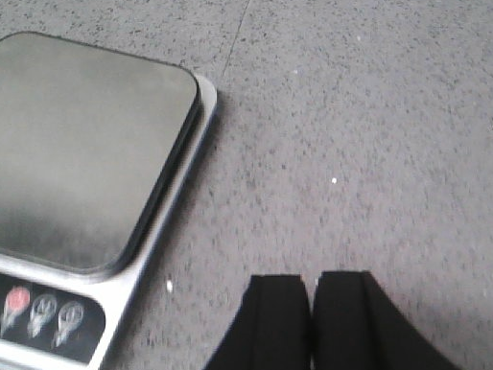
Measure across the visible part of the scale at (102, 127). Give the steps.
True size ≈ 18.1 cm
Opposite edges: (106, 50), (106, 352)
Size in the image = 352 - 50 = 302 px
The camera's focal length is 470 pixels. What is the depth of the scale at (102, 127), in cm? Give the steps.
Distance from the camera = focal length × true size / size in the image = 470 × 18.1 / 302 = 28.2 cm
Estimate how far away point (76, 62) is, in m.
0.296
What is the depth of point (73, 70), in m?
0.293
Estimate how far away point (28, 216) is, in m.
0.250
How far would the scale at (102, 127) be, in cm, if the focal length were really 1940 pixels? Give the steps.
Distance from the camera = focal length × true size / size in the image = 1940 × 18.1 / 302 = 116.3 cm
